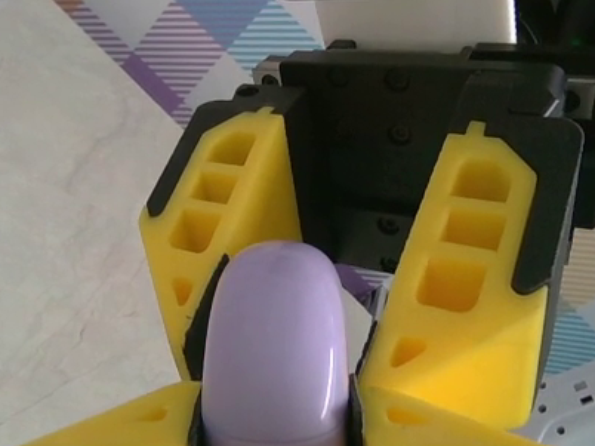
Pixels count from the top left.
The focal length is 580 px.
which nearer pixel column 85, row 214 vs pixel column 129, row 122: Pixel column 85, row 214.
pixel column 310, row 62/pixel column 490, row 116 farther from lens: Pixel column 310, row 62.
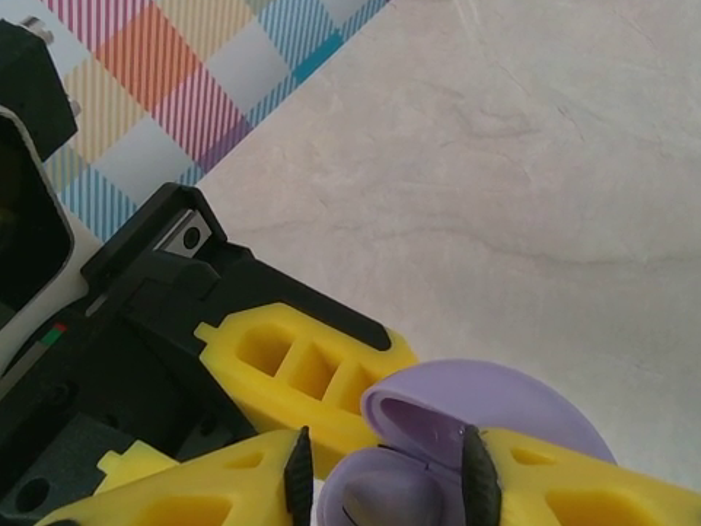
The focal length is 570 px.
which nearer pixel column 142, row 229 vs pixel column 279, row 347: Pixel column 279, row 347.
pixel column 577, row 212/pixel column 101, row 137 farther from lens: Pixel column 101, row 137.
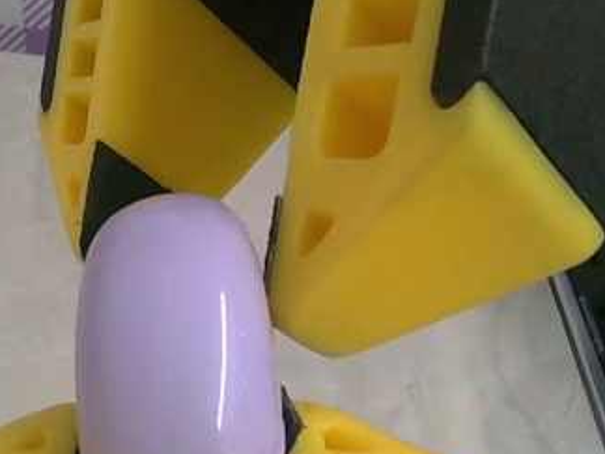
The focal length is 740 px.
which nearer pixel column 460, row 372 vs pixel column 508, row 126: Pixel column 508, row 126.
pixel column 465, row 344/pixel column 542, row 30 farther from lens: Pixel column 465, row 344.
